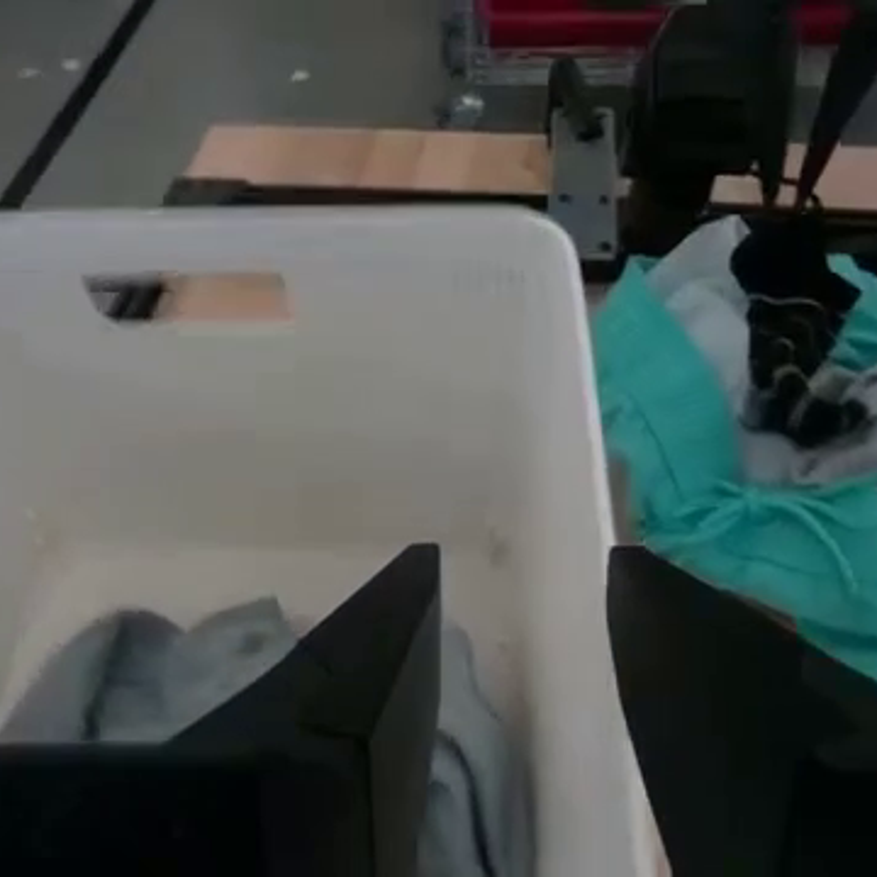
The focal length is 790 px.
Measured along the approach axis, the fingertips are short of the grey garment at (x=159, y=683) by 19.6 cm.
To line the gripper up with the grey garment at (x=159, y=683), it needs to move 14.4 cm to the left.
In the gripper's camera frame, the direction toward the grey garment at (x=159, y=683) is down.
